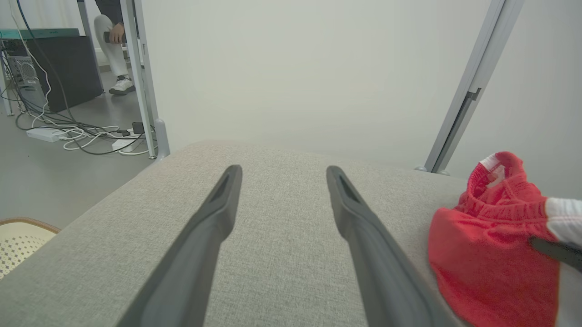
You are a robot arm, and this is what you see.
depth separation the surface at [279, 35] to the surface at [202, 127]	20.4 cm
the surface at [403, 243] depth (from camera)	25.1 cm
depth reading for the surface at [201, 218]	7.3 cm
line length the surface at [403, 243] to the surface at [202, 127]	77.6 cm
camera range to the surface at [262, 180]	34.8 cm
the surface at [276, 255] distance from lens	22.9 cm
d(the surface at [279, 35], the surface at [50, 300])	68.2 cm
